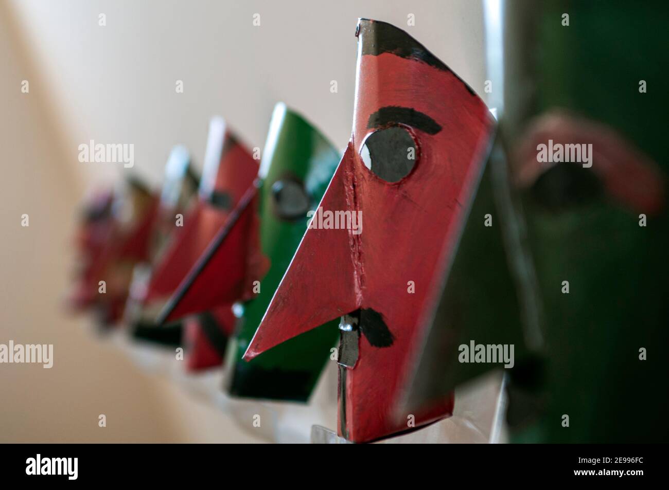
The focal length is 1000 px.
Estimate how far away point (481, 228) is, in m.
0.452
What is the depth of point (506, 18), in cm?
45.5
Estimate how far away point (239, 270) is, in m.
0.602
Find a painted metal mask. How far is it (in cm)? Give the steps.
Position in the image: (385, 227)
Opposite edges: (341, 434), (422, 46)
Apparent size = √((422 - 341)² + (434 - 46)²) = 396 px
Physical size ≈ 18.5 cm
Distance from the camera = focal length × physical size / apparent size = 1000 × 18.5 / 396 = 46.7 cm
